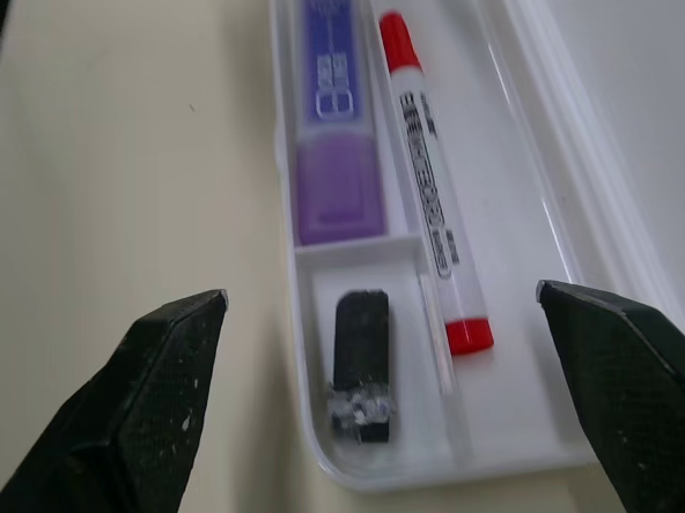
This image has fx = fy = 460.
### How far away from the viewer does the small dark stub at 360,362 sit? [millimeters]
123 mm

### So how far away from us is the surface at 336,67 in this picture? [millimeters]
160 mm

### The surface at 286,49 nearer to the lens than the purple marker at 336,148? True or false?
false

### Which of the two, the red marker at 429,206 or the surface at 169,304, is further from the camera?
the red marker at 429,206

### How far does the camera sit from the surface at 411,413? [millimeters]
127 mm

### what is distance of the surface at 155,387 to the camera
[millimeters]
66 mm

### closer one? the surface at 241,142 / the surface at 581,203
the surface at 581,203

